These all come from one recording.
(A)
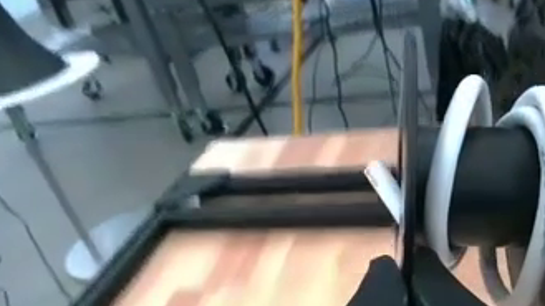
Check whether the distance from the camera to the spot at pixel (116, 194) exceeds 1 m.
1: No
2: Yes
2: Yes
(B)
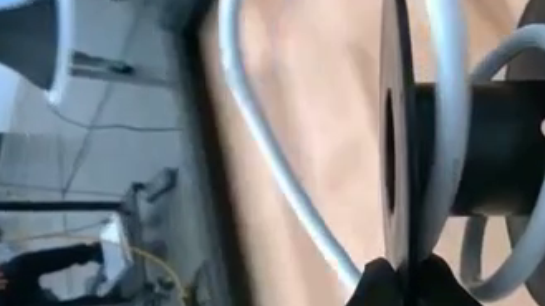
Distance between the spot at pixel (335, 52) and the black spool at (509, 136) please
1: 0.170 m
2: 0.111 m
1: 0.170 m
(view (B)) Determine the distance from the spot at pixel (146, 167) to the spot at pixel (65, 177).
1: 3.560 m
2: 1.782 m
2: 1.782 m
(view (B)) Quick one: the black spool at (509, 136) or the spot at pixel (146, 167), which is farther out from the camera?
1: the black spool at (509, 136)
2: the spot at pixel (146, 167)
2: the spot at pixel (146, 167)
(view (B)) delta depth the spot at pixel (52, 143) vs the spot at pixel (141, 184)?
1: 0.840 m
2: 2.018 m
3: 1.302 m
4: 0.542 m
2: 2.018 m
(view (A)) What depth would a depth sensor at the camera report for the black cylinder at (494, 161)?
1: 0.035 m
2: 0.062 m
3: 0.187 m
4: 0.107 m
4: 0.107 m
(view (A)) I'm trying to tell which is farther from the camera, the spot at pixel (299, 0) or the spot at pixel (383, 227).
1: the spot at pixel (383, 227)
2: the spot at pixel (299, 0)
2: the spot at pixel (299, 0)
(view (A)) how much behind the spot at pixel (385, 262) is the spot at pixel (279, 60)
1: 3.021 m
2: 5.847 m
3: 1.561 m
1: 3.021 m
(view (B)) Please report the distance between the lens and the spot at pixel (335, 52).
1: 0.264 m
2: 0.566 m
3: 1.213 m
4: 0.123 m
1: 0.264 m
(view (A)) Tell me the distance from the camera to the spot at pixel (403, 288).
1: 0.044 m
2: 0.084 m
2: 0.084 m
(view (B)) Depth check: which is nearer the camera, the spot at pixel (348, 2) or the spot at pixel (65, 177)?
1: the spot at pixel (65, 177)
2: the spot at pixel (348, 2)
2: the spot at pixel (348, 2)
